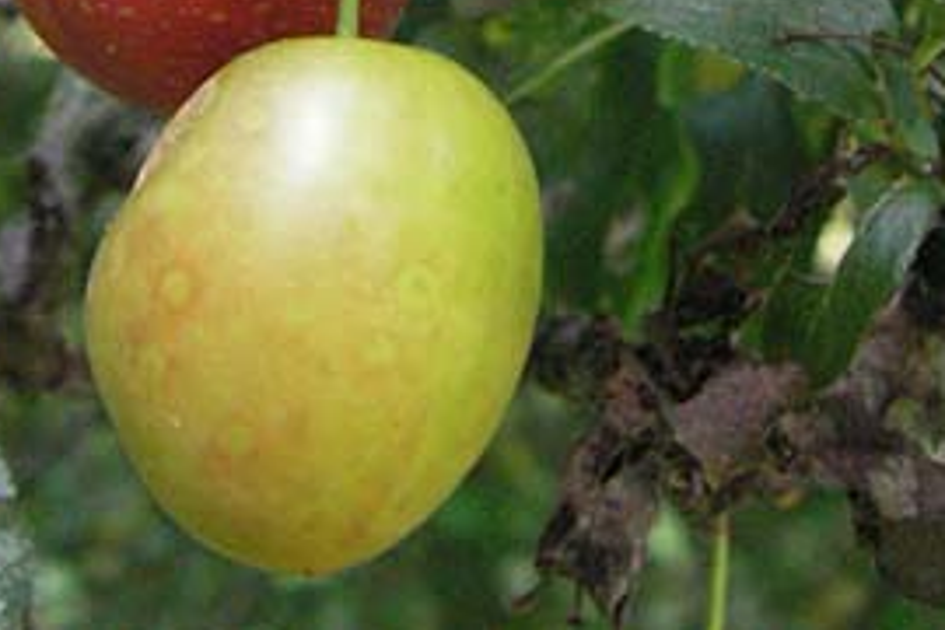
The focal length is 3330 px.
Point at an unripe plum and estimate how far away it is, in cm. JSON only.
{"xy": [320, 299], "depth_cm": 20.5}
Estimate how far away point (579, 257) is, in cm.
30.8
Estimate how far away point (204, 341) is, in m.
0.206
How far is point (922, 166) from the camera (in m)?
0.256
